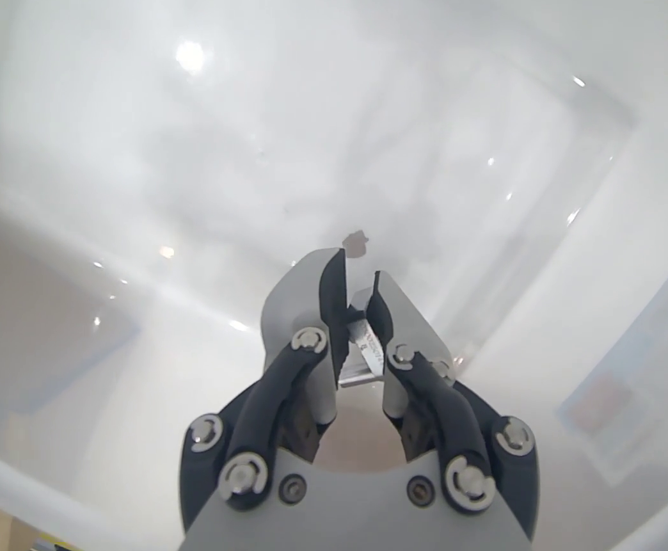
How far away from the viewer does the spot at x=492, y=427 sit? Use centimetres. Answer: 7.4 centimetres
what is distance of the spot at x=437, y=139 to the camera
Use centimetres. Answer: 12.5 centimetres
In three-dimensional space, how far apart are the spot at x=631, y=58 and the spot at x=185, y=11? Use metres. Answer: 0.179 metres
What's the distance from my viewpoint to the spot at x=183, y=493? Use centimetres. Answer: 6.5 centimetres
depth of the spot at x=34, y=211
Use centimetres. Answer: 14.5 centimetres
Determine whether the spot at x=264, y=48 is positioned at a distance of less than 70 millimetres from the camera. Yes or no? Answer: No
